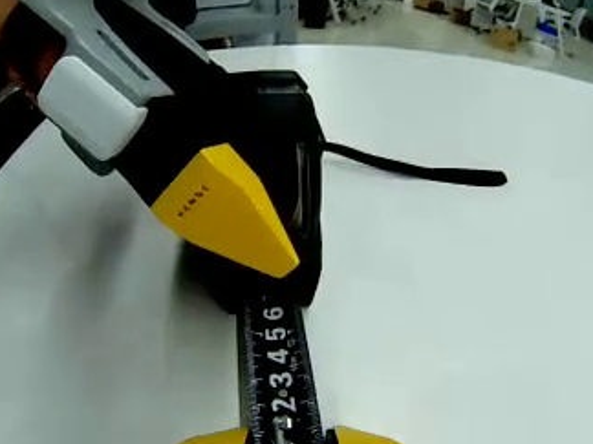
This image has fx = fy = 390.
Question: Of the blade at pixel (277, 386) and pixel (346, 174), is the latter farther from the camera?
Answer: Yes

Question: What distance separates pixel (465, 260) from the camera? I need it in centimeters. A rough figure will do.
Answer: About 19 cm from the camera.

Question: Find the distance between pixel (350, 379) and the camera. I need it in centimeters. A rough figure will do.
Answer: It's about 14 cm away.

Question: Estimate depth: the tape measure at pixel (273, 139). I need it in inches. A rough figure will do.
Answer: 5 in, roughly.

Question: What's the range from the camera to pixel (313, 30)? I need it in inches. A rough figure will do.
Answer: Around 138 in.

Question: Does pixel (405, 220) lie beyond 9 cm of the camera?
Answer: Yes

